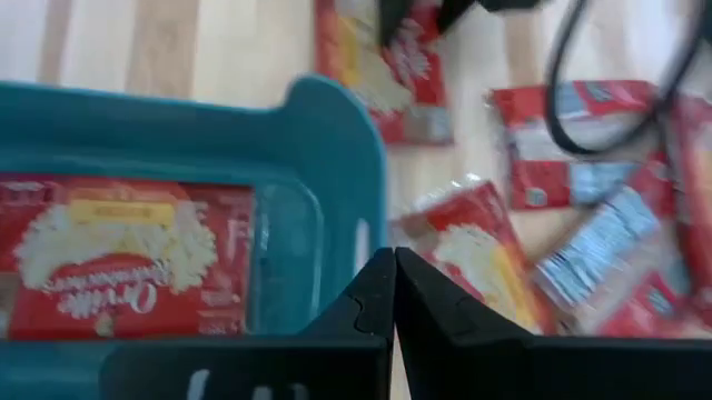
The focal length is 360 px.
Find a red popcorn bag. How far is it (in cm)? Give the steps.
Location: (392, 77)
Edges: (317, 72), (442, 72)
Apparent size = 442 − 317 = 125 px
Actual size ≈ 10.6 cm
Distance = focal length × actual size / apparent size = 360 × 10.6 / 125 = 30.5 cm
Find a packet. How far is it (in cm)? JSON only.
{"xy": [125, 249], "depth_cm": 22.6}
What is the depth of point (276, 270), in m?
0.249
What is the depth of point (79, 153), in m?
0.235
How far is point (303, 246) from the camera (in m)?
0.256
